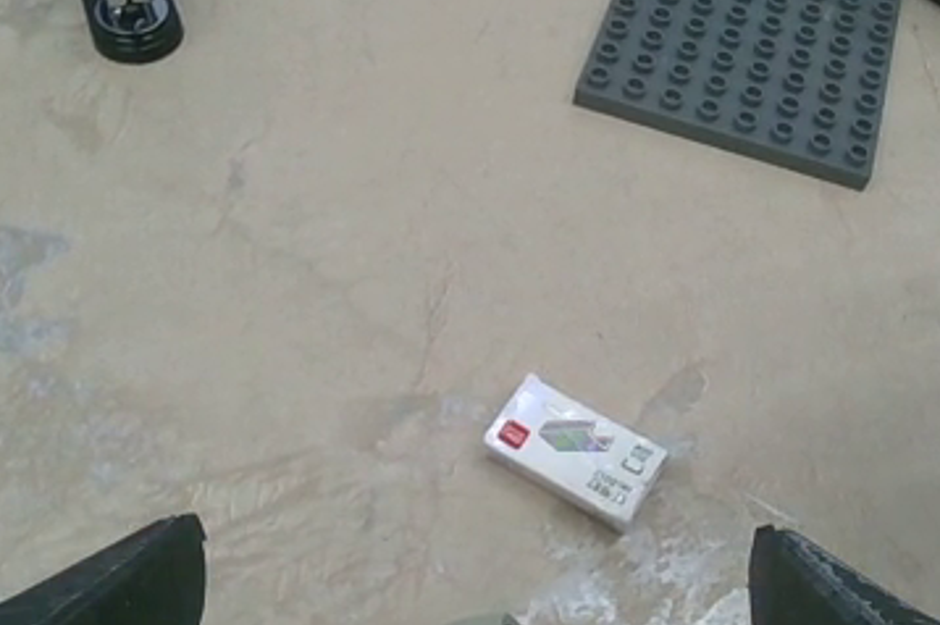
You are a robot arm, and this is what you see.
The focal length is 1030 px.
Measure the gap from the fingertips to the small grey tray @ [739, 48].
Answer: Approximately 0.361 meters.
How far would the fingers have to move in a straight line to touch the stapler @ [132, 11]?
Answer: 0.357 meters in a straight line.
